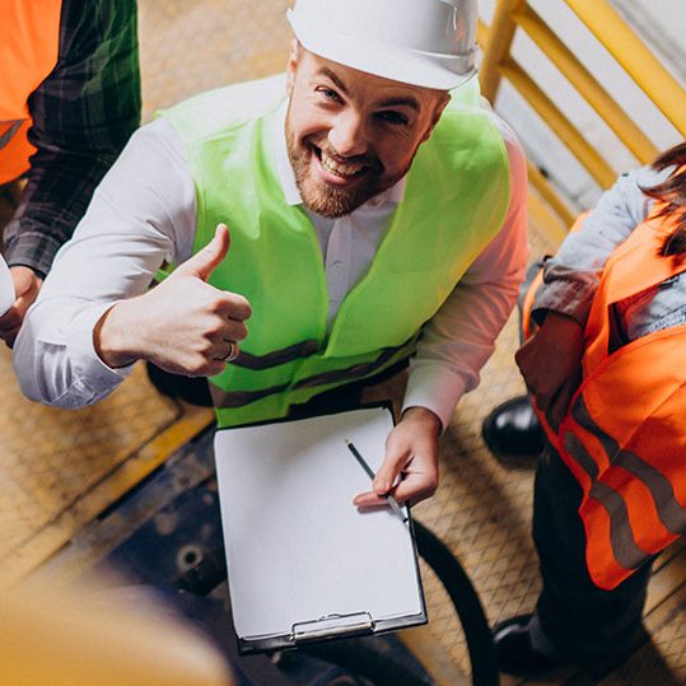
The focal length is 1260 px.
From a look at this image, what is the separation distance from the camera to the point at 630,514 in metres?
2.12

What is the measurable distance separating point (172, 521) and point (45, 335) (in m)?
0.82

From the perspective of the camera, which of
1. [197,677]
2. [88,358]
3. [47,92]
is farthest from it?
[47,92]

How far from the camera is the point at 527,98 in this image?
106 inches

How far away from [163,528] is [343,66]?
1160 millimetres

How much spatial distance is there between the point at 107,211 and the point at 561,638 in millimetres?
1220

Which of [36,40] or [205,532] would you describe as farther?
[205,532]

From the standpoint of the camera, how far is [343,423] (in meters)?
2.04

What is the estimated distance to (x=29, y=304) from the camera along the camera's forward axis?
1.99 m

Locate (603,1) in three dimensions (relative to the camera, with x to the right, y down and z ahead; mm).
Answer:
(448, -586, 2172)

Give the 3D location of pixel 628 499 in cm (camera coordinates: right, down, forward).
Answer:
(46, 25, 212)

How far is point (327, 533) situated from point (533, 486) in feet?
2.45

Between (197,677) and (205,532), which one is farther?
(205,532)

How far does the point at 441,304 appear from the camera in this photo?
2.13 m

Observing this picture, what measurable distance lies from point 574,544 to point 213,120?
1055 millimetres

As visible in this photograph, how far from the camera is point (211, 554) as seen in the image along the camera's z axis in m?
2.31

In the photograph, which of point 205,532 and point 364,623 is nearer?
point 364,623

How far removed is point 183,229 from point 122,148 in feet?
1.17

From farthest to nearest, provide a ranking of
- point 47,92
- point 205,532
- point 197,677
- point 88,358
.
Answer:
point 205,532
point 47,92
point 88,358
point 197,677

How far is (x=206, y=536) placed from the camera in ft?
8.01

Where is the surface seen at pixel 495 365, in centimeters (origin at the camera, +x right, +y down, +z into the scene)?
(32, 5, 276)

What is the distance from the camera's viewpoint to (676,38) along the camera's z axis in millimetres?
4008

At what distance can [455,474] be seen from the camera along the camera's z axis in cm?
267
